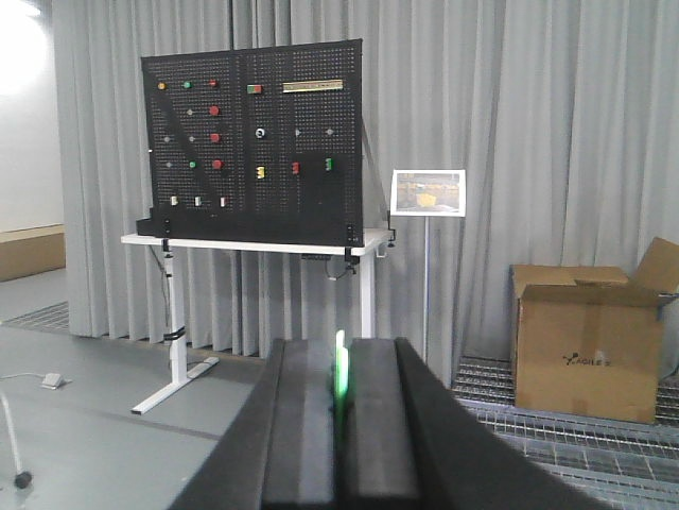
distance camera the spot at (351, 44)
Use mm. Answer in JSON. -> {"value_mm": 1924}
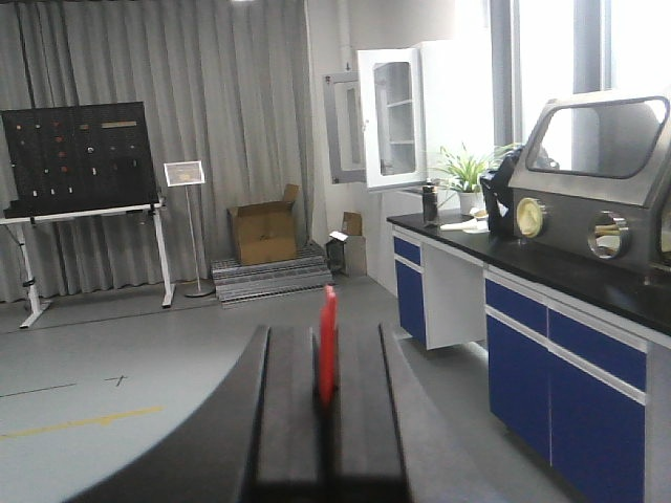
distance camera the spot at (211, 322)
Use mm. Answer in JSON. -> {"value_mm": 3601}
